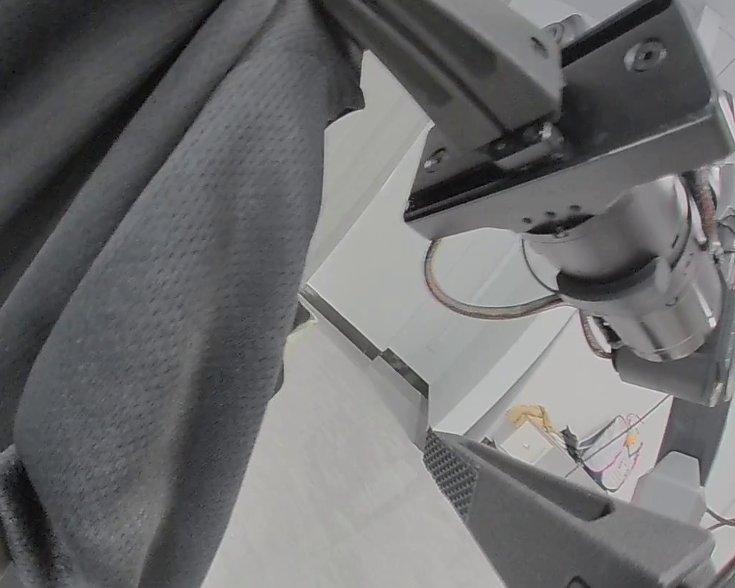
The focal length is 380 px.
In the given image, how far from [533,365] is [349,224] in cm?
139.5

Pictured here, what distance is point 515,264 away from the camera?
2527 mm

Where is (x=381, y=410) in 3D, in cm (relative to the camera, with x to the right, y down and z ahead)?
(8.8, 58.3, 192.9)

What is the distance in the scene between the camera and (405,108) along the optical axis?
1949mm

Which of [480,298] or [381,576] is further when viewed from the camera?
[480,298]

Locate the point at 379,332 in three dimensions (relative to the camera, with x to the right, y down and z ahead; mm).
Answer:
(81, 255, 2610)

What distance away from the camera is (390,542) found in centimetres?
104.0

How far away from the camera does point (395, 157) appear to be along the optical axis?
237.5 cm

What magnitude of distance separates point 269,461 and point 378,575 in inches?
16.30

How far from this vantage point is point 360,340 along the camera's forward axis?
102.90 inches

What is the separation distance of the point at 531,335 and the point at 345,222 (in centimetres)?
128.4

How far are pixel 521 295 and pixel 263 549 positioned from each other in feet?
7.47

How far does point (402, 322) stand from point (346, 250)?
61.0 cm

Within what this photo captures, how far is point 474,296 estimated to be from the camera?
2573mm

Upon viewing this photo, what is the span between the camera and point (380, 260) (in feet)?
8.39

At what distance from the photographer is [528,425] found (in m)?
2.41

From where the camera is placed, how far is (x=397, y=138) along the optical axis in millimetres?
2159

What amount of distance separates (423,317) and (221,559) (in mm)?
2148

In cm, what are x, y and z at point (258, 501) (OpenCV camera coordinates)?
(-21.8, 47.8, 78.1)
